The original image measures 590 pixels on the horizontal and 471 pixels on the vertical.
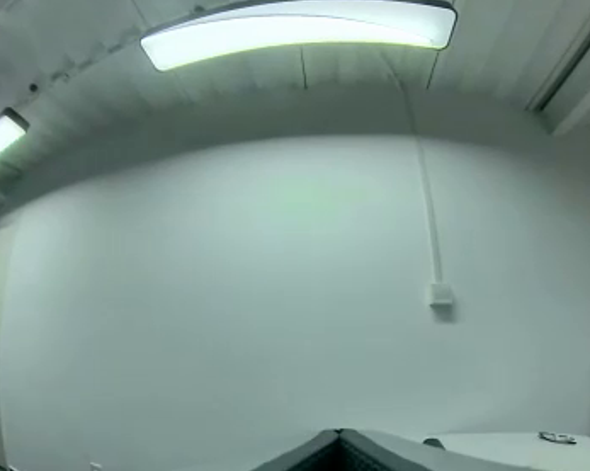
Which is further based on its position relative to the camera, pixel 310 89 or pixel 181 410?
pixel 310 89

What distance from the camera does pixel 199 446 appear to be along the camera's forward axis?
835mm

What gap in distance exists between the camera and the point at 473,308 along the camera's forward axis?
0.88m

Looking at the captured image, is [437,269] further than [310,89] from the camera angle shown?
No

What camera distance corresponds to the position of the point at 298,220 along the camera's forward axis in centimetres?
117.0

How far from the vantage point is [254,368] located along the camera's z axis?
3.076 ft

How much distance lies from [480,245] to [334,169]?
76.9 cm

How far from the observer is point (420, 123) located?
1.31 m

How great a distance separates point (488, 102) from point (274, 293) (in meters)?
1.73

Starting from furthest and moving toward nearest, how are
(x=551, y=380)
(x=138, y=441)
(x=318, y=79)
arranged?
1. (x=318, y=79)
2. (x=138, y=441)
3. (x=551, y=380)

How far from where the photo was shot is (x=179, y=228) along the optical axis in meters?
1.27

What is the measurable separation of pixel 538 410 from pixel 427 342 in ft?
2.12

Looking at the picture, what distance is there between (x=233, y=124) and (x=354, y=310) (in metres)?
1.22

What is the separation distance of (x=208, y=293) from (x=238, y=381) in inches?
16.00

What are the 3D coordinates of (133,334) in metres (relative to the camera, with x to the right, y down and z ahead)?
(-0.794, 0.427, 1.094)

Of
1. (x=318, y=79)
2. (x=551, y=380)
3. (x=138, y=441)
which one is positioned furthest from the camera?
(x=318, y=79)

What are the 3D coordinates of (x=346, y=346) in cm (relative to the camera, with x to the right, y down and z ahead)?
(19.4, 42.5, 91.3)

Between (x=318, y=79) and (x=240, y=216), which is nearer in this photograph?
(x=240, y=216)

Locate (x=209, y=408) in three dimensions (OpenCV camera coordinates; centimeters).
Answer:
(-38.4, 69.7, 89.6)

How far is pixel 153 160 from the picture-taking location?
59.37 inches

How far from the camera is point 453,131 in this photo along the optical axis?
4.162ft

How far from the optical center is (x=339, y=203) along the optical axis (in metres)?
1.17

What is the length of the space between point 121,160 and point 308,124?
1192 mm
